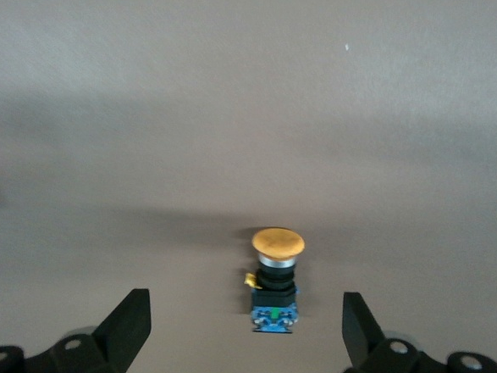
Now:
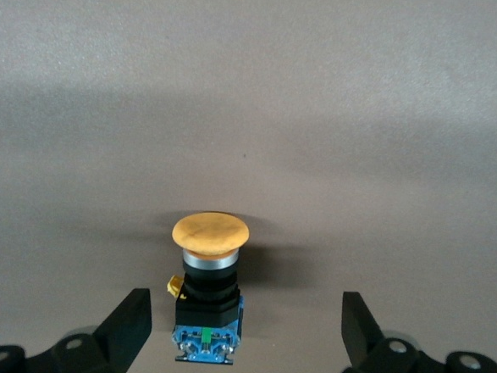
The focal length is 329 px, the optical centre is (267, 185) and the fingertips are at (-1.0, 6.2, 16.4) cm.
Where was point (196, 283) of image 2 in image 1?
[268, 277]
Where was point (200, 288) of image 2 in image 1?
[271, 280]
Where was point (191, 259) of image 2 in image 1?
[266, 260]
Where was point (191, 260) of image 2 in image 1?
[266, 261]
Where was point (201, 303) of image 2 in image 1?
[272, 291]
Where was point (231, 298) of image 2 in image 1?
[291, 287]
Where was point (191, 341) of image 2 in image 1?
[264, 317]
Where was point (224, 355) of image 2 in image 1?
[286, 327]
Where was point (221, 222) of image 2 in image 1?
[284, 235]
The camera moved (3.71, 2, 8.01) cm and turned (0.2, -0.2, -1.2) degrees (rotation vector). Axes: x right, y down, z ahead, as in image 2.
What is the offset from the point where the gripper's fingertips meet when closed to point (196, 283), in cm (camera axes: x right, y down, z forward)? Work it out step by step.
Same point in image 1: (268, 277)
Lens distortion: small
Without the rotation = (268, 277) rotated by (-0.2, 0.2, 1.2) degrees = (267, 278)
Parallax in x = 267 - 196 = 71 px
Pixels from centre = 267 - 267 = 0 px
Depth = (focal length × move right - pixels from centre × move ahead) / parallax = (329 × 3.71 - 0 × 8.01) / 71 = (1220.59 - 0) / 71 = 1220.59 / 71 = 17.2 cm
Right of the camera = (x - centre x) × depth / focal length = (196 - 267) × 17.2 / 329 = -3.7 cm
Down from the camera = (y - centre y) × depth / focal length = (283 - 185) × 17.2 / 329 = 5.1 cm
Offset = (right, down, depth) - fingertips = (-3.7, 5.1, 17.2) - (-1.0, 6.2, 16.4) = (-2.7, -1.1, 0.8) cm
Between the fingers? maybe
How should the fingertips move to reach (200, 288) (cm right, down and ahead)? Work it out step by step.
Same point in image 1: (271, 280)
Lens distortion: small
Without the rotation = (271, 280) rotated by (-0.2, 0.2, 1.2) degrees = (270, 281)
Parallax in x = 270 - 200 = 70 px
Pixels from centre = 270 - 267 = 3 px
Depth = (focal length × move right - pixels from centre × move ahead) / parallax = (329 × 3.71 - 3 × 8.01) / 70 = (1220.59 - 24.03) / 70 = 1196.56 / 70 = 17.1 cm
Right of the camera = (x - centre x) × depth / focal length = (200 - 267) × 17.1 / 329 = -3.5 cm
Down from the camera = (y - centre y) × depth / focal length = (288 - 185) × 17.1 / 329 = 5.4 cm
Offset = (right, down, depth) - fingertips = (-3.5, 5.4, 17.1) - (-1.0, 6.2, 16.4) = (-2.5, -0.8, 0.7) cm
Between the fingers? maybe
